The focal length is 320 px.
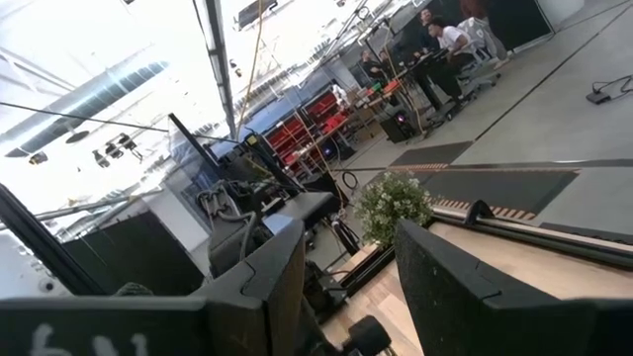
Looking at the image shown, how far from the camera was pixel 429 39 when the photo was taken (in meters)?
4.610

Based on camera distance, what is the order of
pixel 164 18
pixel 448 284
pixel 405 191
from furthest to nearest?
pixel 164 18 → pixel 405 191 → pixel 448 284

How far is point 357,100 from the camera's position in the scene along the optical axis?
492.5 cm

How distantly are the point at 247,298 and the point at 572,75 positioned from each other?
166.36 inches

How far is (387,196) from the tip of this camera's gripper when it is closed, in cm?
57.9

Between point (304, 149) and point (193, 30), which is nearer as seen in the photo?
point (193, 30)

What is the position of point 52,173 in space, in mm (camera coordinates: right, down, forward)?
(-3082, -78, 3620)

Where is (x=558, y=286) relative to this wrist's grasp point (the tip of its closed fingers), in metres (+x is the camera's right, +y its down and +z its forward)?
(0.335, 0.136, 0.353)

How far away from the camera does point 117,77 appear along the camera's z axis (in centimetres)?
347.9

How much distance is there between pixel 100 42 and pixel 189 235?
242.7cm

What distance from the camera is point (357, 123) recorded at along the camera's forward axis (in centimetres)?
498.3

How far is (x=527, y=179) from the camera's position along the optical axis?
2.260 metres

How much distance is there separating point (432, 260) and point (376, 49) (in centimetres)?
509.6

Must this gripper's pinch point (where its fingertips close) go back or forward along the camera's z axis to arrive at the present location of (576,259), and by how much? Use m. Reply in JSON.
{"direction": "forward", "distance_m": 0.370}

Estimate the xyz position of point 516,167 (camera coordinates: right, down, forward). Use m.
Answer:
(1.528, -0.100, 2.485)

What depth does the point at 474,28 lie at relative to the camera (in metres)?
4.481

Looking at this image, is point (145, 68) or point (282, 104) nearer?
point (145, 68)

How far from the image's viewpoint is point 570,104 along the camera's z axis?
275.0 cm

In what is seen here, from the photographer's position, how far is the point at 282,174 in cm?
174.1

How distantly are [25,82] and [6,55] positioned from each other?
318 millimetres

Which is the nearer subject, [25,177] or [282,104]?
[25,177]

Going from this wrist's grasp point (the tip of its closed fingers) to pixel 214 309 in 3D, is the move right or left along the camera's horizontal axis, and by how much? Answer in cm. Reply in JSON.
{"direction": "left", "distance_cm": 2.3}

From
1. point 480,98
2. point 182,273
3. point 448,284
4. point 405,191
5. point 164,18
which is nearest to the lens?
point 448,284

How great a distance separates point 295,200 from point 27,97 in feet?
11.214

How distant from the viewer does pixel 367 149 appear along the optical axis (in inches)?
213.12

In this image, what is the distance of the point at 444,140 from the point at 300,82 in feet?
7.291

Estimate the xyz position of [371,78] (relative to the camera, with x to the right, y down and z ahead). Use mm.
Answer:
(755, -1543, 4843)
